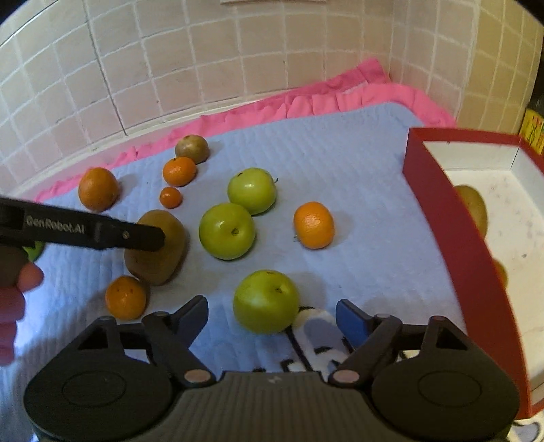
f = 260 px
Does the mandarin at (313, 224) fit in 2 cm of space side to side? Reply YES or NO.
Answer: NO.
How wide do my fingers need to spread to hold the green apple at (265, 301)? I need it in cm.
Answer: 4.6 cm, roughly.
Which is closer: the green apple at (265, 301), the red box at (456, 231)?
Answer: the green apple
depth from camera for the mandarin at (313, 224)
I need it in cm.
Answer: 21.3 cm or so.
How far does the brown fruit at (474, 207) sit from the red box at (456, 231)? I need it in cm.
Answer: Around 3.6 cm, point to point.
